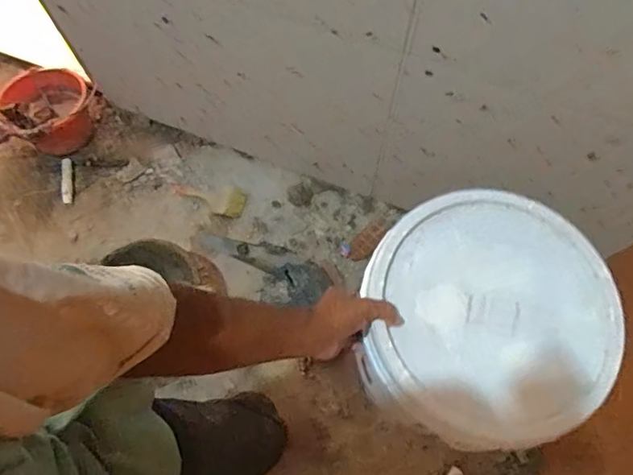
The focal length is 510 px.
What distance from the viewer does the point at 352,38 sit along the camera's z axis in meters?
0.937

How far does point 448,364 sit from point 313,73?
73.0 cm

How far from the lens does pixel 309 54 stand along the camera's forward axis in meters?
1.055

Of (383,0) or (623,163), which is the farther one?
(623,163)

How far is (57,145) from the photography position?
5.574ft

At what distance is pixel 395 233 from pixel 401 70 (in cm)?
42.4

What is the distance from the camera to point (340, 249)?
1.462 metres

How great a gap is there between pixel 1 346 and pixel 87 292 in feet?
0.173

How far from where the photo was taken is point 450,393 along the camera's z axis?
1.921 ft

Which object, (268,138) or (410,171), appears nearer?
(410,171)

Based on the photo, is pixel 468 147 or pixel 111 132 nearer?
pixel 468 147

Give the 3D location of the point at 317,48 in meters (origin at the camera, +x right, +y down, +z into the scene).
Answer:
(0.002, -0.379, 1.028)

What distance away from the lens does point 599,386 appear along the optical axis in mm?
581

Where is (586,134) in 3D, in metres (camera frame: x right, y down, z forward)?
(0.476, -0.182, 0.901)

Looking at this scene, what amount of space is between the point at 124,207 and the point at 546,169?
114.7 cm

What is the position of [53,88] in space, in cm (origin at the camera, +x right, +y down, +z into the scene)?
(-81.1, -46.1, 157.8)

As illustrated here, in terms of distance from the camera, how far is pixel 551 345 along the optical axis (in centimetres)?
60.8

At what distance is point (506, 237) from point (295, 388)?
0.826 metres

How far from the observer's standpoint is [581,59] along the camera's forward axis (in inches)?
30.28

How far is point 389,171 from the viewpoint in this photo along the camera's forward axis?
130.1 centimetres

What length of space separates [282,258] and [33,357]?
111.3cm

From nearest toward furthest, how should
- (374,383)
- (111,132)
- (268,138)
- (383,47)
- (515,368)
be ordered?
(515,368), (374,383), (383,47), (268,138), (111,132)

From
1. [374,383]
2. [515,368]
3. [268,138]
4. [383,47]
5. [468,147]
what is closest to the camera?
[515,368]
